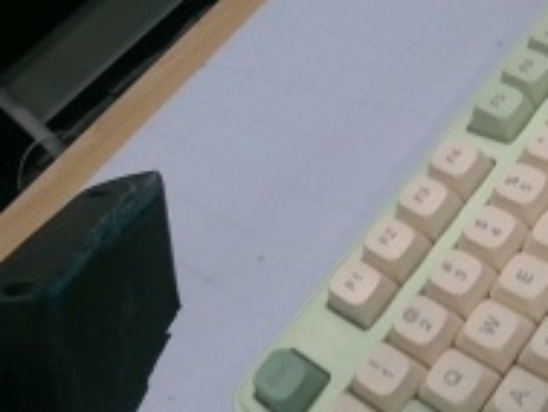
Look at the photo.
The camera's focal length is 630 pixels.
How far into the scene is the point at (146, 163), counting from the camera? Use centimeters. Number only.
39.2
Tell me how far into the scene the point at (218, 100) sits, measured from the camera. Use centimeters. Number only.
40.0
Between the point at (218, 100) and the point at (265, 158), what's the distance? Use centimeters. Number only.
7.8
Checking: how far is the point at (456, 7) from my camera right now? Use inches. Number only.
13.4
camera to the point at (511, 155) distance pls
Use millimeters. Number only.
215
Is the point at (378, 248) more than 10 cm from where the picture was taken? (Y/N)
Y
